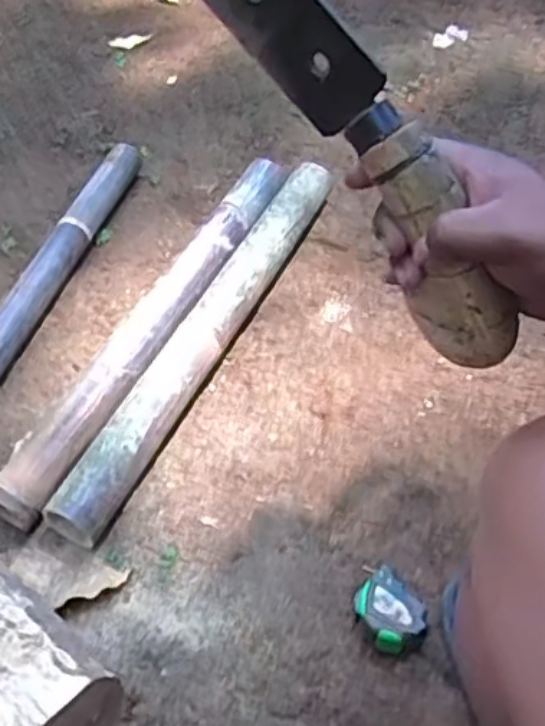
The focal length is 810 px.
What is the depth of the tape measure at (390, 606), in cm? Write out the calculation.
Edges: (361, 585), (419, 646)
True span: about 9.1 cm
Span in the image = sqrt((419 - 361)^2 + (646 - 585)^2) = 84 px
Distance from the camera = focal length * true span / span in the image = 810 * 9.1 / 84 = 87.8 cm
